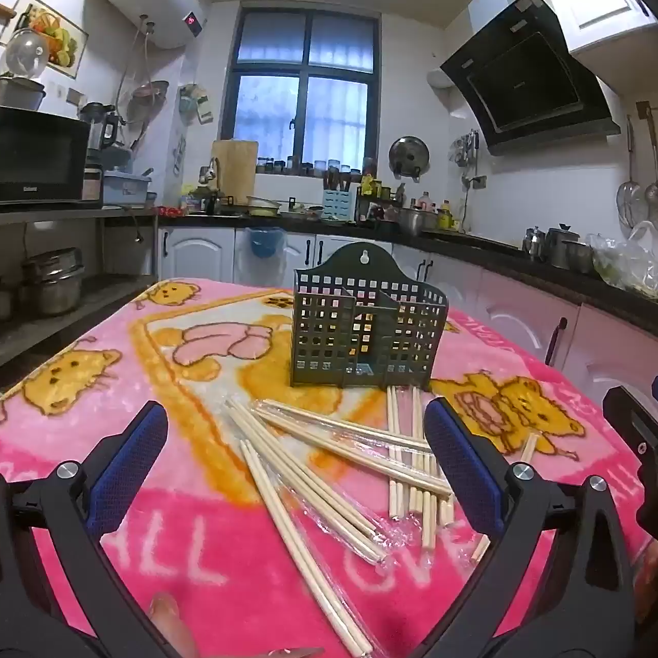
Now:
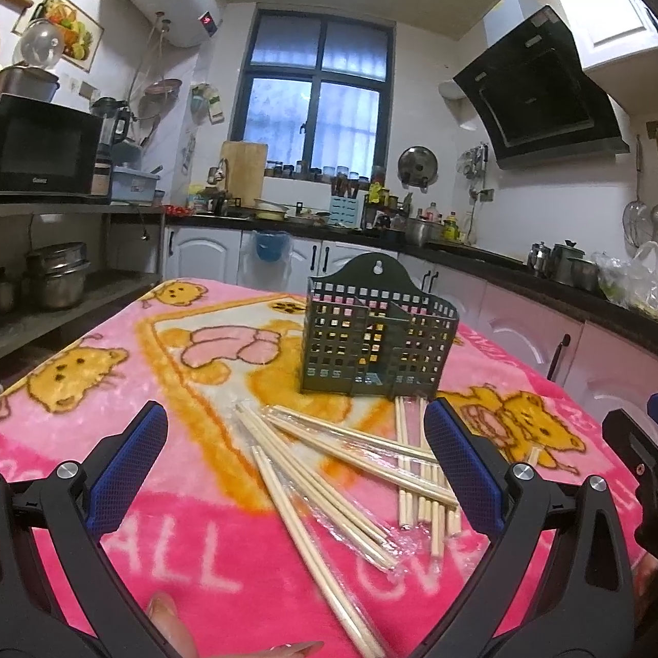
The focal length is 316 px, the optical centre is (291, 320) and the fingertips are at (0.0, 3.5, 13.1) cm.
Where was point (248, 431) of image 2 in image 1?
[238, 426]
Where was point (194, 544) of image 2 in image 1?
[182, 538]
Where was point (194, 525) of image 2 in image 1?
[183, 520]
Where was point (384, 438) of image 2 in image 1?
[375, 428]
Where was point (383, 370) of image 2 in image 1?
[374, 360]
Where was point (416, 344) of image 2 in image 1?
[406, 333]
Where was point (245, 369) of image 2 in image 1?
[236, 364]
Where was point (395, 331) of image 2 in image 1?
[384, 320]
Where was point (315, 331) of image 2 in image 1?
[303, 323]
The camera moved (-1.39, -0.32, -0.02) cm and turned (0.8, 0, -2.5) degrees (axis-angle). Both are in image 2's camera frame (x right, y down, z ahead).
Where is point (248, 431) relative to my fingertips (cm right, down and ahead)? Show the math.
Match in image 1: (238, 426)
Lens distortion: too large to triangulate
Depth by eye ~ 27.1 cm
Right of the camera ~ -3.8 cm
Down from the camera ~ 10.0 cm
Offset = (right, down, depth) - fingertips = (-3.8, 10.0, 27.1) - (0.0, 3.5, 13.1) = (-3.8, 6.5, 14.0) cm
Between the fingers? no
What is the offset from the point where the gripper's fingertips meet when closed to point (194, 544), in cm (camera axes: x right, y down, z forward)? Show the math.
Match in image 1: (182, 538)
Lens distortion: too large to triangulate
Depth by eye ~ 14.9 cm
Right of the camera ~ -5.8 cm
Down from the camera ~ 13.5 cm
Offset = (right, down, depth) - fingertips = (-5.8, 13.5, 14.9) - (0.0, 3.5, 13.1) = (-5.8, 10.0, 1.8) cm
Between the fingers? no
